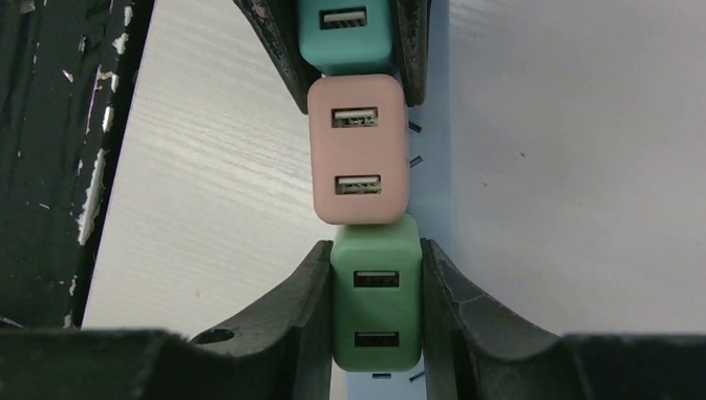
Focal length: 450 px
how far is point (280,324) from point (85,128) in real life
Give it in metres. Number only.
Answer:
0.178
Which is at a greater distance from the camera, point (280,324) or point (339,259)?
Answer:
point (339,259)
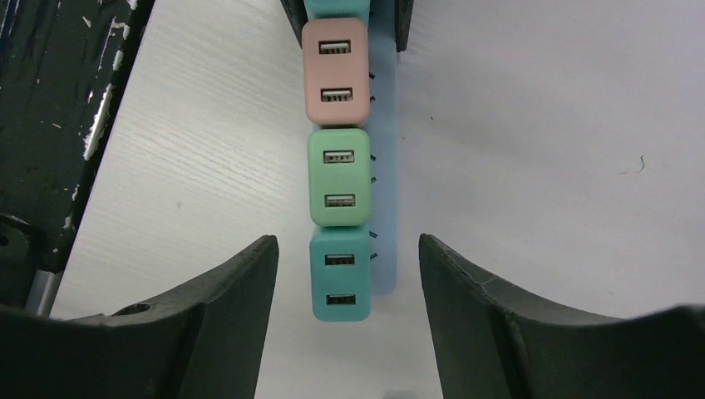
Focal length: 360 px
how far is point (449,212) from point (22,19) in real life
Give it in metres. Number only.
Answer:
0.267
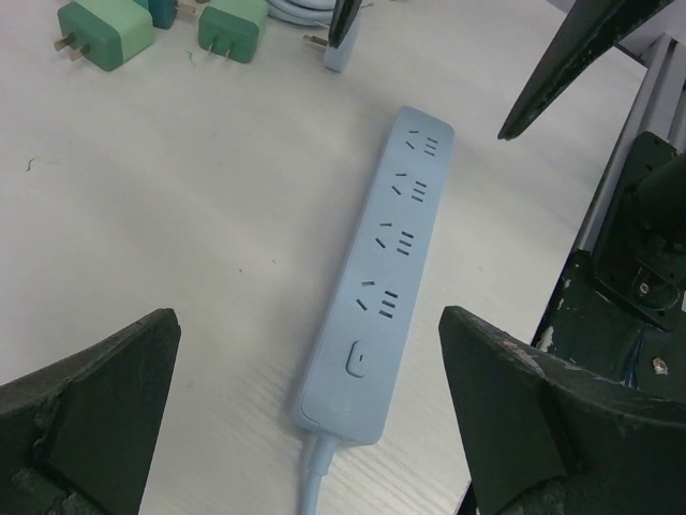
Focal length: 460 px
how far is point (80,217) from point (601,77) in real life
Give it in metres. Number only.
Answer:
0.495
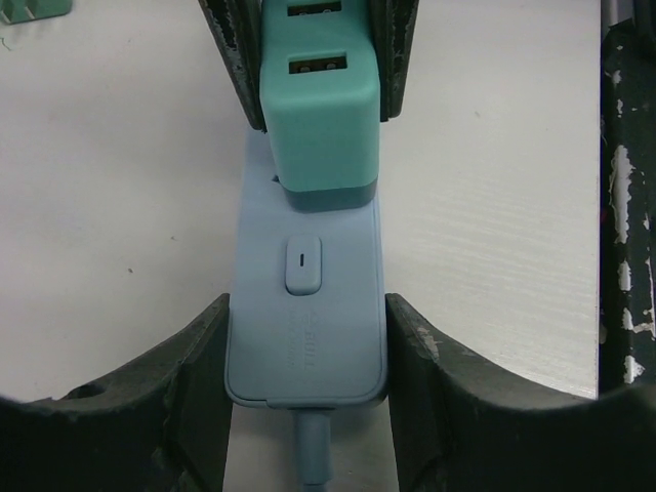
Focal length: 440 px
how far is point (520,44) from point (451,318) in real life
Give it in metres. Number only.
Answer:
0.149
